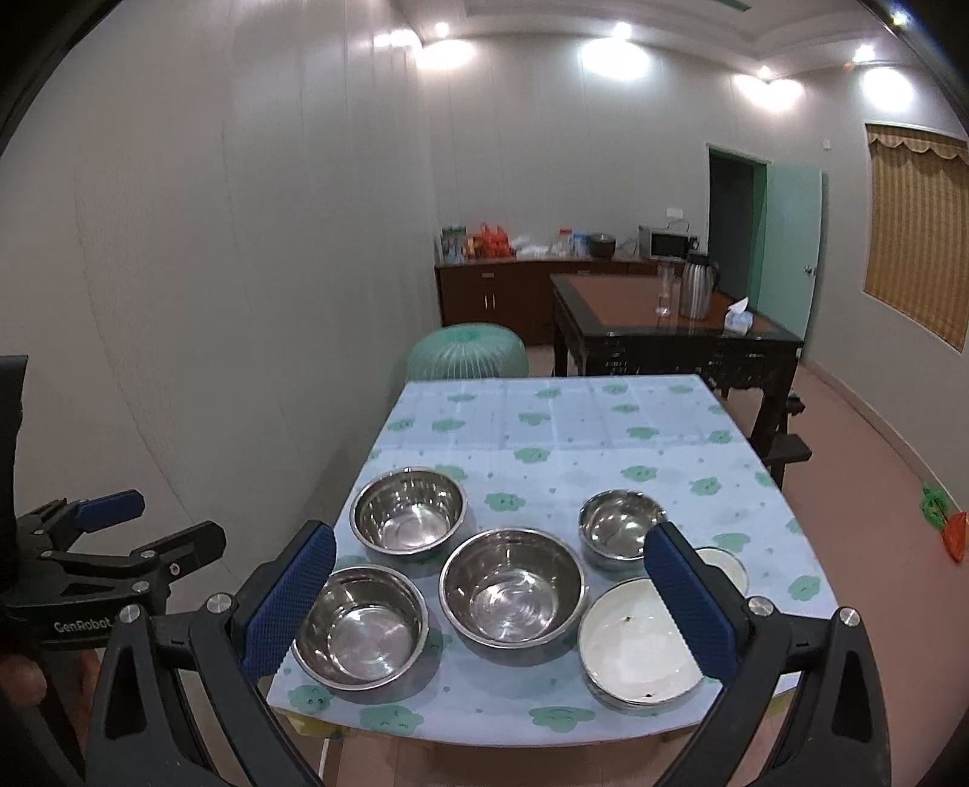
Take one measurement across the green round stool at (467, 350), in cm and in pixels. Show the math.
True span ≈ 51.2 cm
Opposite edges: (410, 353), (524, 349)
Span in pixels = √((524 − 410)² + (353 − 349)²) = 114 px
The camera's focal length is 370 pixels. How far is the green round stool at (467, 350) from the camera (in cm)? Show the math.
Depth = focal length × true span / span in pixels = 370 × 51.2 / 114 = 166.2 cm
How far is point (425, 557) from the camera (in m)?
0.493
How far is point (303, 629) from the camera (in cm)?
36.4
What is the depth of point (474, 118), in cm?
243.6
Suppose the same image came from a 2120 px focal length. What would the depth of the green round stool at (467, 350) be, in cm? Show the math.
Depth = focal length × true span / span in pixels = 2120 × 51.2 / 114 = 952.1 cm
